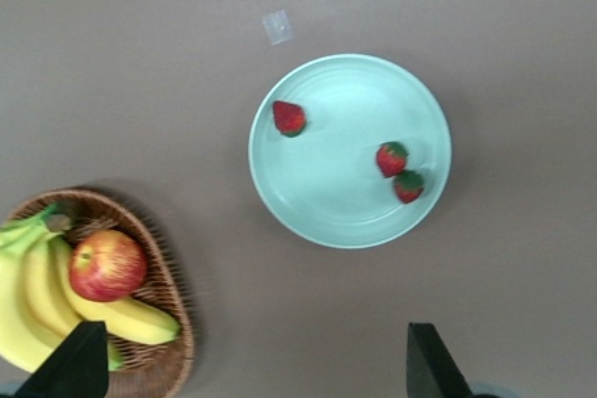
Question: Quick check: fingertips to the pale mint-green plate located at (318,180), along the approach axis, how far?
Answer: 36.6 cm

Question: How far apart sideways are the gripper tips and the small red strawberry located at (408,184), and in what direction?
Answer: 12.4 cm right

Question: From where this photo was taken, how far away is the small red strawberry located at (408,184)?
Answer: 49.7 cm

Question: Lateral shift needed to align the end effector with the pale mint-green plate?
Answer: 3.7 cm right

